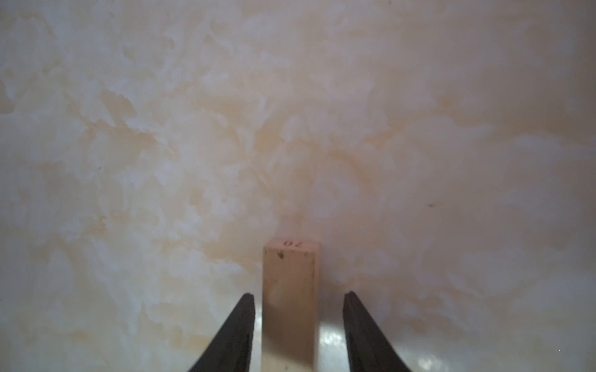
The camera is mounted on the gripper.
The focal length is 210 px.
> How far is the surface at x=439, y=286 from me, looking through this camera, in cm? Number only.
9
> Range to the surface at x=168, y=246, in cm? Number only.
12
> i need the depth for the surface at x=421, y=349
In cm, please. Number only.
9
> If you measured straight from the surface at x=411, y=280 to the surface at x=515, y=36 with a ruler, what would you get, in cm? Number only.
10
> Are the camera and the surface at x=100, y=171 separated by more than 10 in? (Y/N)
N
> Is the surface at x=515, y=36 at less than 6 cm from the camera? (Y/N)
N
